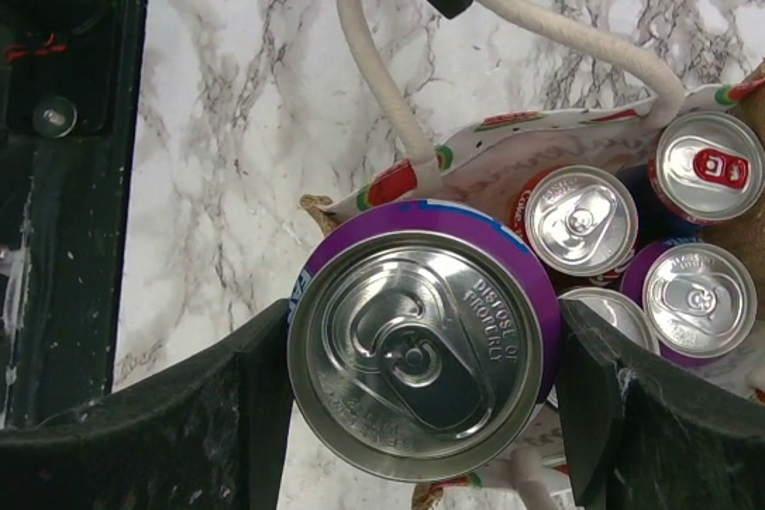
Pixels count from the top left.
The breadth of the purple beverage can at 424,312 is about 5.9 centimetres.
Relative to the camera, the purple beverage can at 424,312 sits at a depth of 11.5 centimetres.
